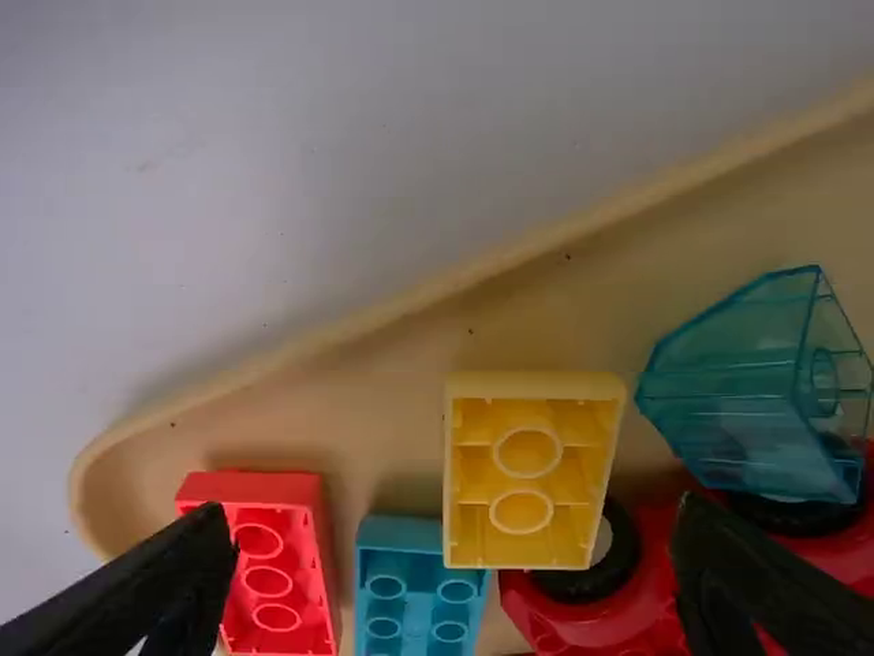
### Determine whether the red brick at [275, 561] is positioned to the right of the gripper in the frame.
No.

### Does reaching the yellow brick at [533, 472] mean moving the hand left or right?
Right.

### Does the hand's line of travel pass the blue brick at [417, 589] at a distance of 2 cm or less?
No.

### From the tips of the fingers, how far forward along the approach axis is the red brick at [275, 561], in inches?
Roughly 1 in.

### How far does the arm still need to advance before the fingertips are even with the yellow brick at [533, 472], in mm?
Roughly 13 mm.

